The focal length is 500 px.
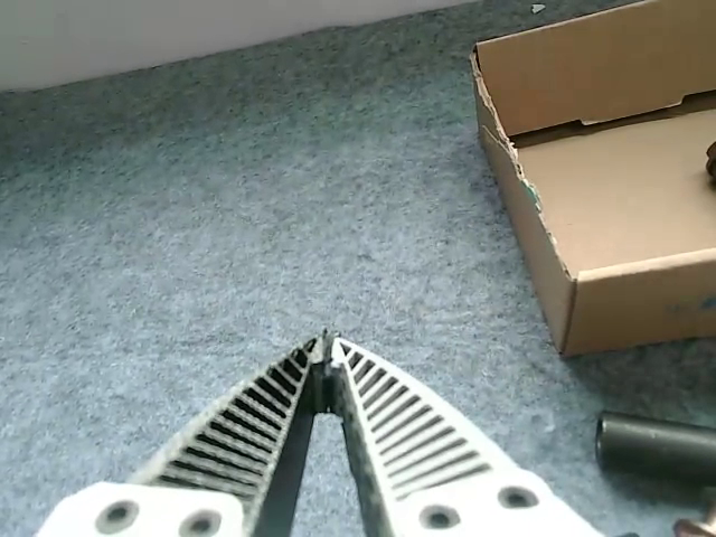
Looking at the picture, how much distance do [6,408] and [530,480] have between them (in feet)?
0.884

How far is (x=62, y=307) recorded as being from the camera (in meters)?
0.289

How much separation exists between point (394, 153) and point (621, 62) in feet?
0.412

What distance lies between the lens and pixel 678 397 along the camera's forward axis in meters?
0.180

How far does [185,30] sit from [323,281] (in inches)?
12.32

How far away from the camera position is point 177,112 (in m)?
0.398

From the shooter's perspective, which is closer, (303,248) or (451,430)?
(451,430)

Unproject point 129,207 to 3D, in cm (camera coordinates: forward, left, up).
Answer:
(33.4, 15.1, 4.0)

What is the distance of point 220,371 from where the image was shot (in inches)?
9.21

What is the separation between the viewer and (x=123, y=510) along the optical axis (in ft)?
0.236

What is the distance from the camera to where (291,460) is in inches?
3.82

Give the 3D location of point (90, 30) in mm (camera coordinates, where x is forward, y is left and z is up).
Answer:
(445, 236, 209)

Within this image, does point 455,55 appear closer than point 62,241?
No

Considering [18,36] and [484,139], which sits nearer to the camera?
[484,139]

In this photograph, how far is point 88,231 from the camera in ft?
1.078

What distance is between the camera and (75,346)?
0.874ft

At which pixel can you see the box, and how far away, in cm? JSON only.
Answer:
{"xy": [594, 190], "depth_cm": 24.5}

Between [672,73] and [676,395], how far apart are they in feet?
0.550
